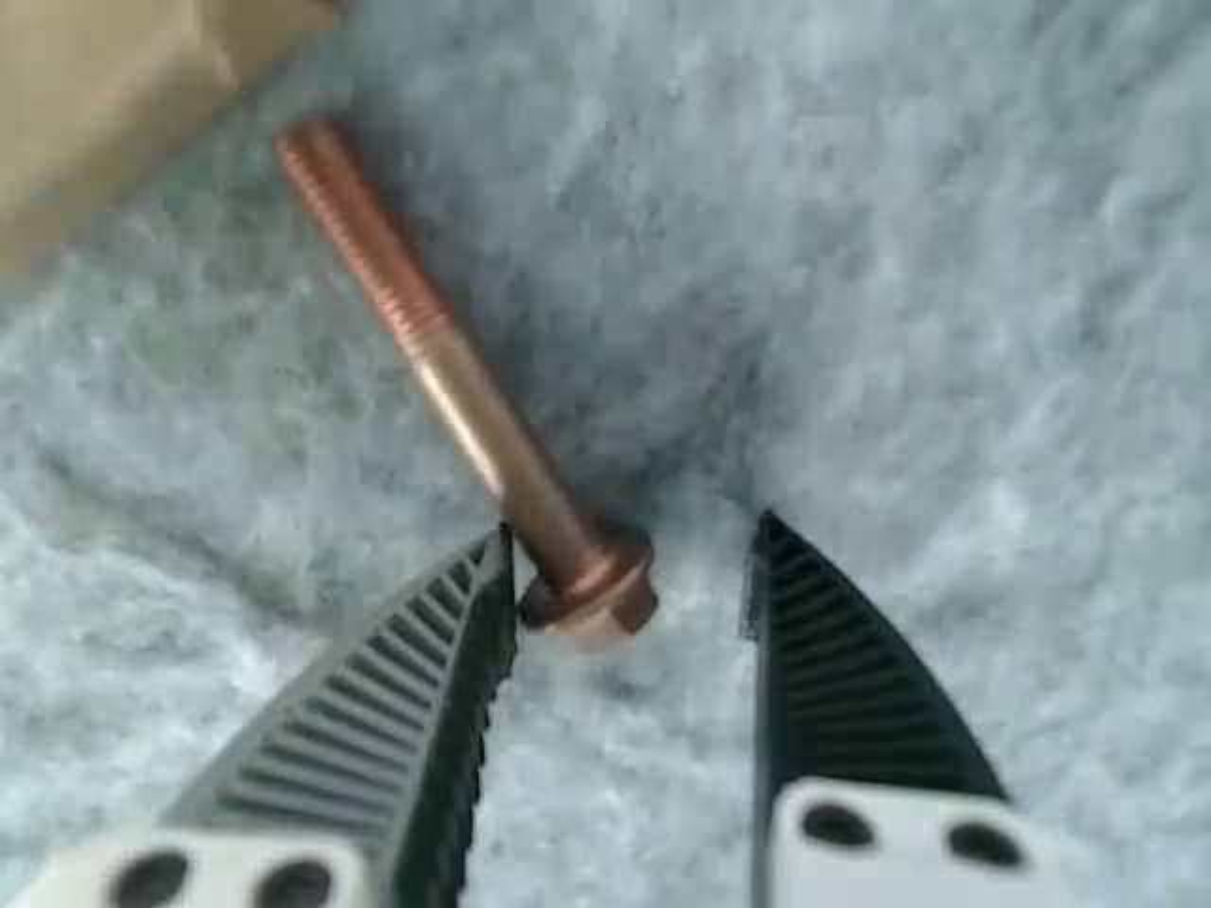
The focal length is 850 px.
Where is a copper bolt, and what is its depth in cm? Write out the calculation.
Location: (456, 388)
Edge pixels: (383, 203), (617, 637)
Size in the image = sqrt((617 - 383)^2 + (637 - 203)^2) = 493 px
Physical size: about 6.3 cm
Depth = focal length * physical size / size in the image = 850 * 6.3 / 493 = 10.9 cm
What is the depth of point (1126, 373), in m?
0.113
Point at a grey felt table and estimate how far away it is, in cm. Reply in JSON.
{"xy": [947, 284], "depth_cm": 10.8}
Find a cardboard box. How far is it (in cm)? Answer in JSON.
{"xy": [95, 78], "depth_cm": 9.1}
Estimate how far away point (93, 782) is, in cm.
14.6
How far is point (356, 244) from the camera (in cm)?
10.1
